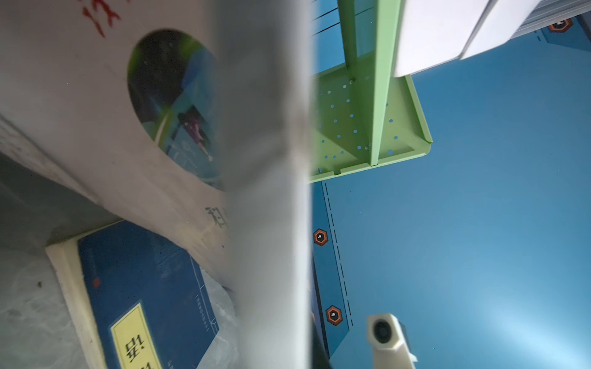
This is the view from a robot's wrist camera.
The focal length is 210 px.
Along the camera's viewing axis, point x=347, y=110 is 383 mm out.
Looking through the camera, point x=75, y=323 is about 174 mm away.
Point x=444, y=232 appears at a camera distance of 518 mm.
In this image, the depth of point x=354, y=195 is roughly 609 mm.
